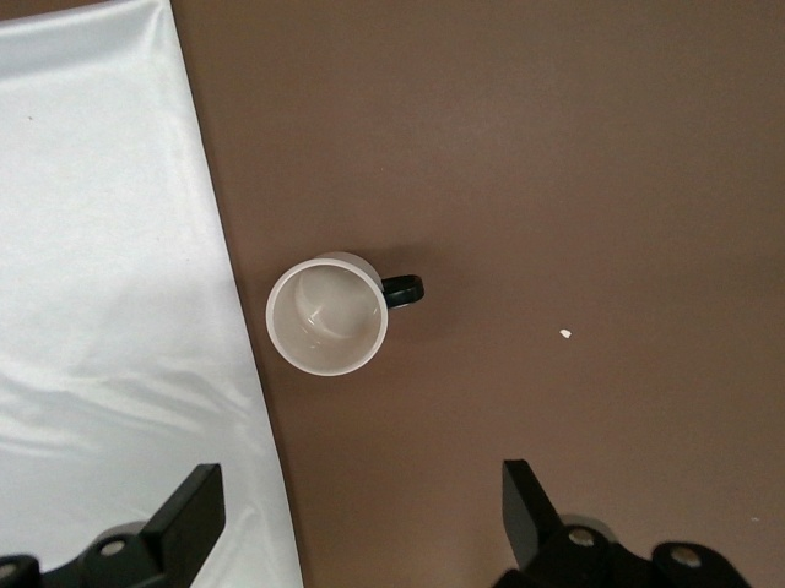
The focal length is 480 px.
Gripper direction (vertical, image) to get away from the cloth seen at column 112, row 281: down.
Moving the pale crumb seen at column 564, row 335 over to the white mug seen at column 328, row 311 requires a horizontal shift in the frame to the left.
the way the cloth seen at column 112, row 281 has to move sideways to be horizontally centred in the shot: right.
